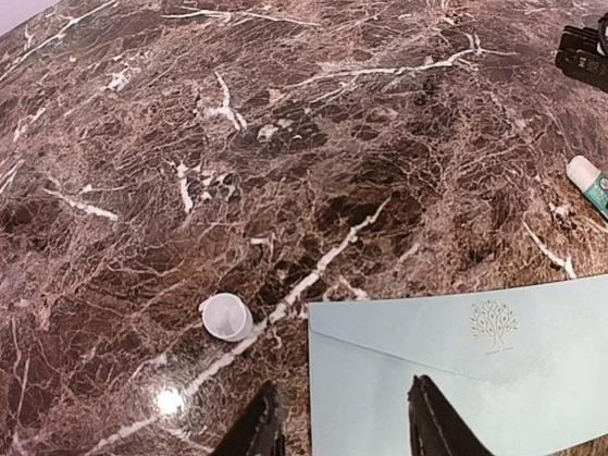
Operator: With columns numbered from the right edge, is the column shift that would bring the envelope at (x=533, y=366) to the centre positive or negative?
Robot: Positive.
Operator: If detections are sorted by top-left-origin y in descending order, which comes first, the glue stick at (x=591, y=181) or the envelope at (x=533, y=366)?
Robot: The envelope.
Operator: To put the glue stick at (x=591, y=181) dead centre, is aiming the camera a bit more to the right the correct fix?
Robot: Yes.
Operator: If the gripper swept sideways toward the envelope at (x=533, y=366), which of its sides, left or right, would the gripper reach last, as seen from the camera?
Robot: Right.
